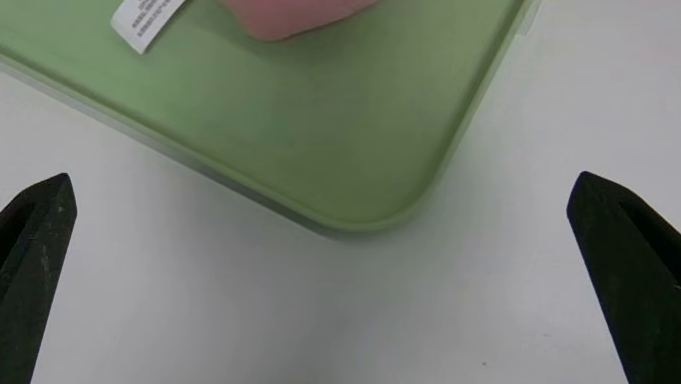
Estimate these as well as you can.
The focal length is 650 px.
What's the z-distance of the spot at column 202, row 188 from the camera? 27.6 cm
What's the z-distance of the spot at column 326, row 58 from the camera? 28.2 cm
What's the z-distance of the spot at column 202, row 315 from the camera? 26.5 cm
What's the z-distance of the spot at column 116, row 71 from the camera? 28.7 cm
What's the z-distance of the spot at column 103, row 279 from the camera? 27.1 cm
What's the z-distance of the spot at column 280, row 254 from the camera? 26.9 cm
